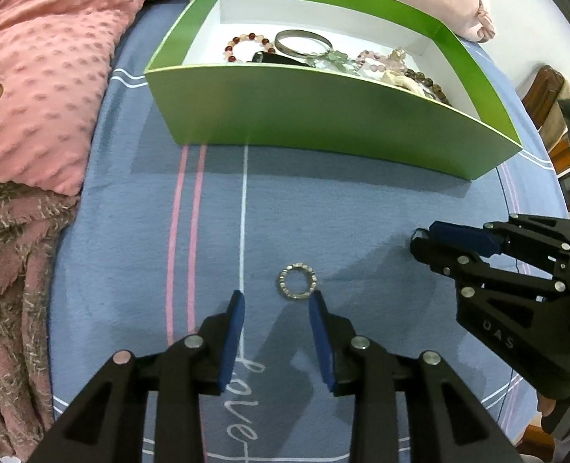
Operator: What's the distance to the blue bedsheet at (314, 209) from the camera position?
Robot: Approx. 15.8 cm.
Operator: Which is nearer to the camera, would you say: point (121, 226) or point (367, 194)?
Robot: Point (121, 226).
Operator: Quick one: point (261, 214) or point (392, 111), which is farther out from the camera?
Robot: Point (261, 214).
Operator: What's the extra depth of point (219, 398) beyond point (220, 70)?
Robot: Approx. 2.6 cm.
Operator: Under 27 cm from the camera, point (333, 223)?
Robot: Yes.
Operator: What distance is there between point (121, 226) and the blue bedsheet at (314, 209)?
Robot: Approx. 13.3 cm.
